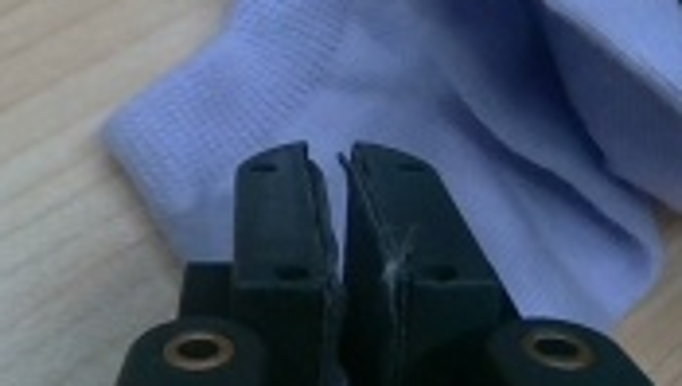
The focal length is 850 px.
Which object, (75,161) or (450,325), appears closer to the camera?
(450,325)

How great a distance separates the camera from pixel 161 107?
0.371ft

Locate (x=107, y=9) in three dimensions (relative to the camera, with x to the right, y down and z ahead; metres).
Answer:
(-0.039, -0.030, 0.137)

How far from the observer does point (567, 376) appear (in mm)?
67

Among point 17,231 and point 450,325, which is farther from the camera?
point 17,231

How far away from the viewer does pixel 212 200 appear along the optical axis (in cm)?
10.8

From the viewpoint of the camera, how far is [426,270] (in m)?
0.077

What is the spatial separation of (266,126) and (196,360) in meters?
0.047

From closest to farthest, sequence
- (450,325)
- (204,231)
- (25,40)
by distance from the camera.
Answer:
(450,325) < (204,231) < (25,40)

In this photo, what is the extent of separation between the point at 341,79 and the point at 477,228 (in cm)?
2.7

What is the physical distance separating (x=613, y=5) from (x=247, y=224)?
43mm

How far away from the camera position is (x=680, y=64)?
0.295 feet

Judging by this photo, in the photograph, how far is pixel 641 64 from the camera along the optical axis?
8.8 cm

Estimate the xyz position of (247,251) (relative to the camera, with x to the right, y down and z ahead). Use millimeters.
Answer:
(-9, 5, 78)

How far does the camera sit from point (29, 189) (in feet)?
0.390

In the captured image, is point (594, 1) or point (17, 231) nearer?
point (594, 1)

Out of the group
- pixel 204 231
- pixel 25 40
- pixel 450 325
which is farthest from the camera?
pixel 25 40

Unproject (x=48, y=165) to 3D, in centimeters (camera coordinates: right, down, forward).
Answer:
(-4.3, -0.4, 12.1)

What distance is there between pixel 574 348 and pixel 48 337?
7.0cm

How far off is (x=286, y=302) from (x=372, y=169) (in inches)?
0.94

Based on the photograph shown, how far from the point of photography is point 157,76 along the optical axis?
0.434 feet

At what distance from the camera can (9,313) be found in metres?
0.110

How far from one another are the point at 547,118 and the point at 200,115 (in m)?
0.046
